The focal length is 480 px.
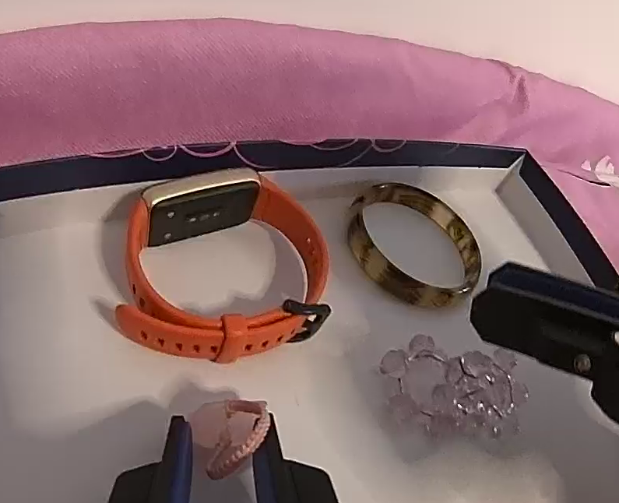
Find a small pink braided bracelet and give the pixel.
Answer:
[233, 443]

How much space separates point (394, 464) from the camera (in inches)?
5.42

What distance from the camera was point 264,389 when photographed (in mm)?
139

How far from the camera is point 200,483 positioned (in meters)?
0.115

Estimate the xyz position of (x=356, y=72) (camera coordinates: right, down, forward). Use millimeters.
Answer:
(28, -96, 244)

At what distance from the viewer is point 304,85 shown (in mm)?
235

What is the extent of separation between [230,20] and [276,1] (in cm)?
2.7

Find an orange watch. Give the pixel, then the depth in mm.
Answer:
[223,272], 162 mm

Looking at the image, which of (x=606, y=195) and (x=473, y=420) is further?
(x=606, y=195)

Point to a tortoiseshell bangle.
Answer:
(415, 255)

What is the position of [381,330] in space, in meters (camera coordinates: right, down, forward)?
(0.026, 0.027, 0.168)

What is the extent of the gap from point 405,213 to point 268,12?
0.119 m

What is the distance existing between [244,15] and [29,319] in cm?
17.4

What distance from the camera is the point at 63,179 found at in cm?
14.1

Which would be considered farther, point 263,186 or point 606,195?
point 606,195

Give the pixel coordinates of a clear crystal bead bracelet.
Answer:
[452,388]

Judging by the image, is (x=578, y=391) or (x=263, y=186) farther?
(x=578, y=391)

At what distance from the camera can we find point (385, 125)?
27.5 centimetres

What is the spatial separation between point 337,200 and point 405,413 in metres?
0.091

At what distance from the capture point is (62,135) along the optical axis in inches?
7.46

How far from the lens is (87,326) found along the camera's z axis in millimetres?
132
